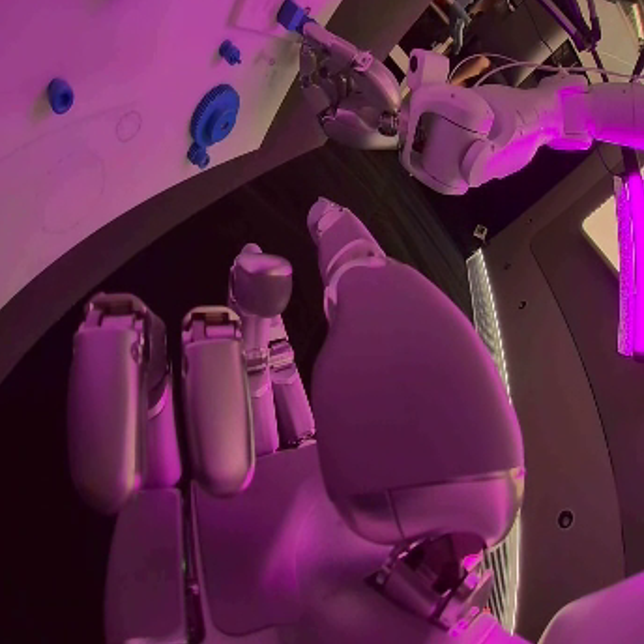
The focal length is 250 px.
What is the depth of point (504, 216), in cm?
228.8
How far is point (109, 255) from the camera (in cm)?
22.9
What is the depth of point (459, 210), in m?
2.431
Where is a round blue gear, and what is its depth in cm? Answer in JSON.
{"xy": [214, 117], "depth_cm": 21.4}
